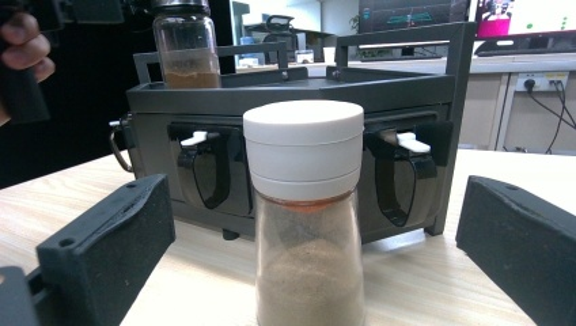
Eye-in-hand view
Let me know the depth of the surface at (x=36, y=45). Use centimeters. 25.4
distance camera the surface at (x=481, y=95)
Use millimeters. 1513
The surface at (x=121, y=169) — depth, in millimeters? 477
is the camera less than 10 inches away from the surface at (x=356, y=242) Yes.
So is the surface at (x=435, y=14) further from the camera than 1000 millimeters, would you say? Yes.
